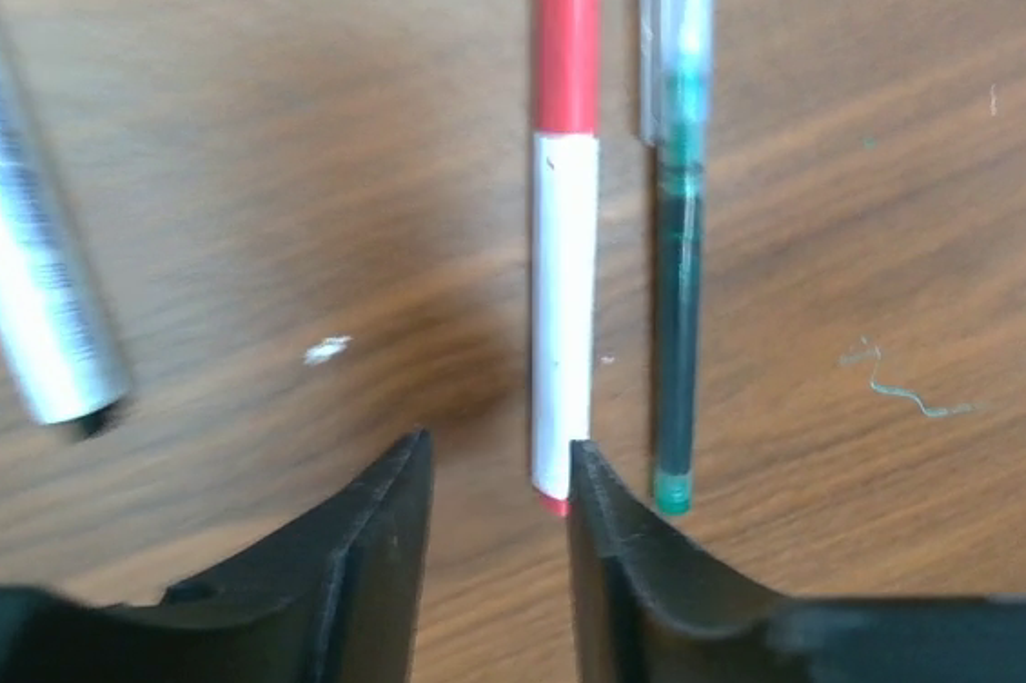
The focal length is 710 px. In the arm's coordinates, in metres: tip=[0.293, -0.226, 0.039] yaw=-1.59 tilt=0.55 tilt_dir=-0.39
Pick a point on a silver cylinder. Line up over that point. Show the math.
Silver cylinder: pixel (17, 260)
Going straight down, the gripper lands at: (478, 401)
Error right in the image ~ -0.088 m
Error up in the image ~ 0.041 m
Image right, in the arm's axes = (cos(yaw), sin(yaw)) = (cos(-1.59), sin(-1.59)) = (-0.019, -1.000)
Image up, in the arm's axes = (-sin(yaw), cos(yaw)) = (1.000, -0.019)
Move = error right * image right + error up * image up = -0.088 * (-0.019, -1.000) + 0.041 * (1.000, -0.019) = (0.043, 0.087) m
New position = tip + move = (0.293, -0.226) + (0.043, 0.087) = (0.336, -0.139) m
Distance to move = sqrt(0.043**2 + 0.087**2) = 0.097 m
Already lined up (within 0.02 m)? 0.097 >= 0.02, so no
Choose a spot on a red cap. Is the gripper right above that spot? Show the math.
Red cap: pixel (569, 55)
Going straight down, the gripper lands at: (478, 401)
Error right in the image ~ 0.018 m
Error up in the image ~ 0.078 m
Image right, in the arm's axes = (cos(yaw), sin(yaw)) = (cos(-1.59), sin(-1.59)) = (-0.019, -1.000)
Image up, in the arm's axes = (-sin(yaw), cos(yaw)) = (1.000, -0.019)
Move = error right * image right + error up * image up = 0.018 * (-0.019, -1.000) + 0.078 * (1.000, -0.019) = (0.078, -0.019) m
New position = tip + move = (0.293, -0.226) + (0.078, -0.019) = (0.371, -0.245) m
Distance to move = sqrt(0.078**2 + (-0.019)**2) = 0.080 m
Lined up (within 0.02 m)? 0.080 >= 0.02, so no
